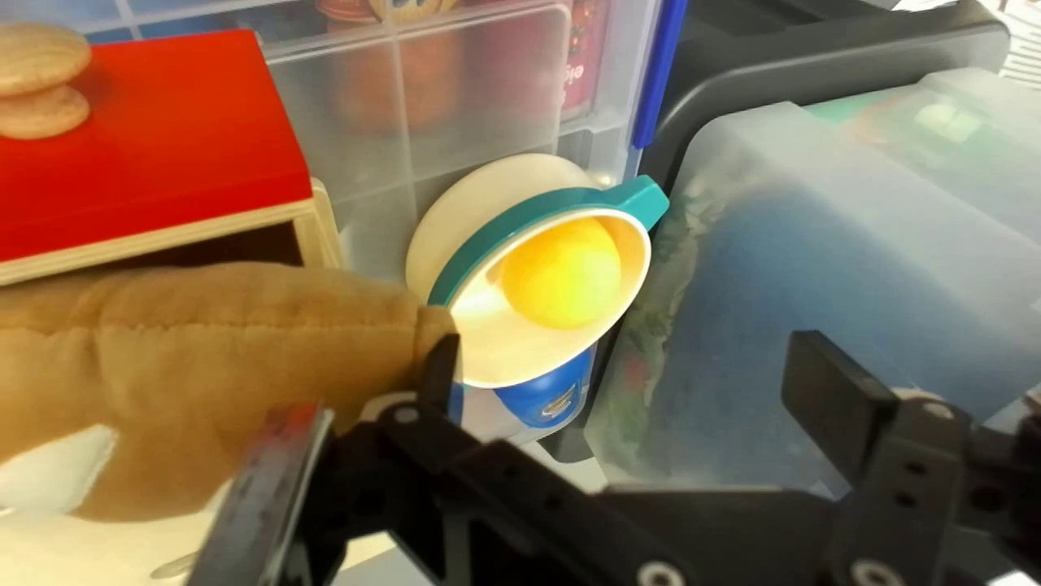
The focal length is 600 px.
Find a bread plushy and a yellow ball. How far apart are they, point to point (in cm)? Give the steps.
Bread plushy: at (203, 350), depth ≈ 13.0 cm
Yellow ball: at (560, 273), depth ≈ 31.9 cm
Offset across the image ≈ 9.4 cm
Depth offset = 31.9 − 13.0 = 18.9 cm
Total distance = √(offset across the image² + depth offset²) = √(9.4² + 18.9²) = 21.1 cm
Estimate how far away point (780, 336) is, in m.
0.410
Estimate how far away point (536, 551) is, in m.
0.079
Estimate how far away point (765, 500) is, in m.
0.092
